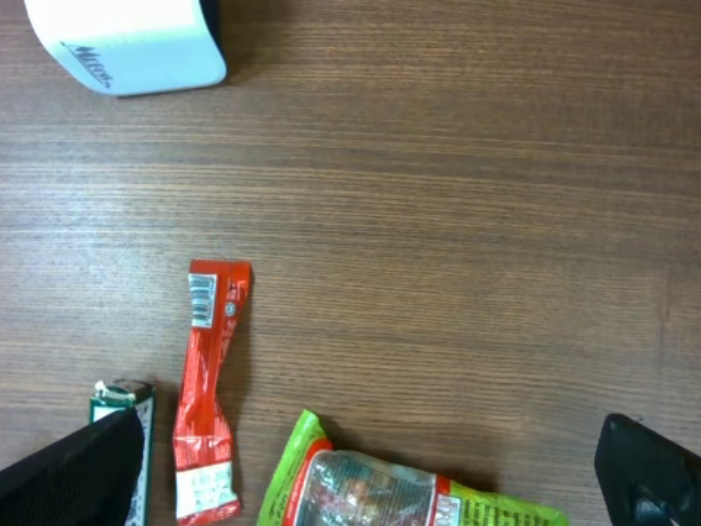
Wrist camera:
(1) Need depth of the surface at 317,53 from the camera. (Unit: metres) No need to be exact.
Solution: 0.29 m
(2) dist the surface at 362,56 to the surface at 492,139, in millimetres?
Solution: 95 mm
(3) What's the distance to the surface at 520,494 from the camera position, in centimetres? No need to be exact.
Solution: 27 cm
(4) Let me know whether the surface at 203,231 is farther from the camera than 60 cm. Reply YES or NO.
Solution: NO
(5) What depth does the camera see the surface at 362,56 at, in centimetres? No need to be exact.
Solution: 29 cm
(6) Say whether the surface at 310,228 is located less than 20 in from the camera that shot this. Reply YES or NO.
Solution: YES
